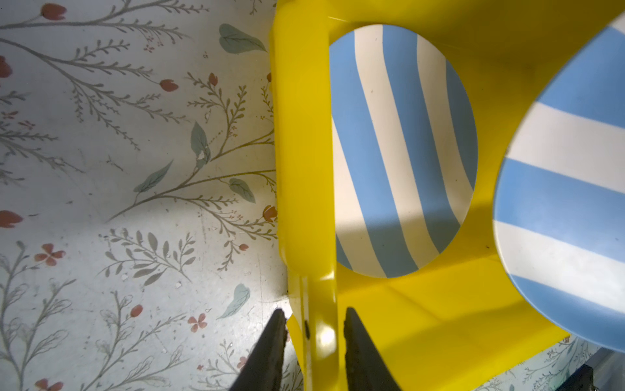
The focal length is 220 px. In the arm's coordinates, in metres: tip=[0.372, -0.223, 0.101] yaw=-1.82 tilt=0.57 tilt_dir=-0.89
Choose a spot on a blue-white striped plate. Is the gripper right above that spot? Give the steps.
Blue-white striped plate: at (404, 133)
Spot straight below the gripper: (311, 322)
Gap right in the image ≈ 0.117 m
Gap up in the image ≈ 0.101 m
Image right, in the arm's axes = (cos(yaw), sin(yaw)) = (cos(-1.82), sin(-1.82)) = (-0.247, -0.969)
Image up, in the arm's axes = (-sin(yaw), cos(yaw)) = (0.969, -0.247)
Move = gap right · image right + gap up · image up = 0.117 · (-0.247, -0.969) + 0.101 · (0.969, -0.247) = (0.069, -0.138) m
Target = tip + move = (0.372, -0.223) + (0.069, -0.138) = (0.441, -0.361) m
Distance to move = √(0.069² + (-0.138)²) = 0.154 m
Lined up (within 0.02 m)? 0.154 ≥ 0.02, so no
